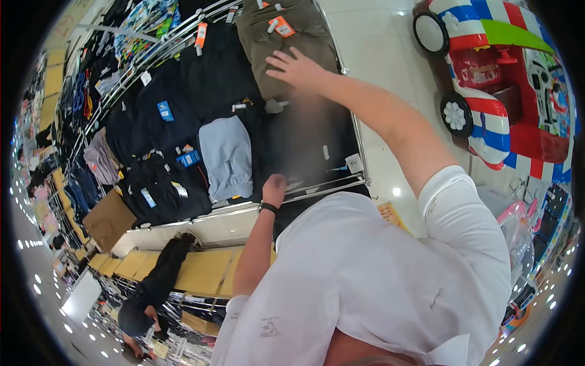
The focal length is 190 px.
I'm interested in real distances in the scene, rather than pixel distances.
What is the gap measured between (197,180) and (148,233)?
252.8 cm

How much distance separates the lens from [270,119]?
2.051 ft

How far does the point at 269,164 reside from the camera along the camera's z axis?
672 millimetres

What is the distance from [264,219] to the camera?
1.630 feet

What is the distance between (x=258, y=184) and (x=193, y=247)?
2232 mm

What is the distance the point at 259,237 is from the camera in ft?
1.56

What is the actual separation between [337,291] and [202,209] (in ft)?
2.19

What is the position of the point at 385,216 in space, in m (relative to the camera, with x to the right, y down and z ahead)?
(0.701, 0.314, 1.395)

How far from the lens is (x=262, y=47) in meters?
0.42

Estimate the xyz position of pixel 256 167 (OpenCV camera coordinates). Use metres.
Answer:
(-0.146, -0.036, 0.629)

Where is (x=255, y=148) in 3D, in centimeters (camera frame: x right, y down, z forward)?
(-14.4, -9.5, 59.7)

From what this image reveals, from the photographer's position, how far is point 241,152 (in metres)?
0.59

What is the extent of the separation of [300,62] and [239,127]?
260 millimetres

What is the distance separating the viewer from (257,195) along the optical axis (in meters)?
0.67

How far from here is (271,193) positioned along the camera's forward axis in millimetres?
562

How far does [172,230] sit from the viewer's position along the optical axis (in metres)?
1.95
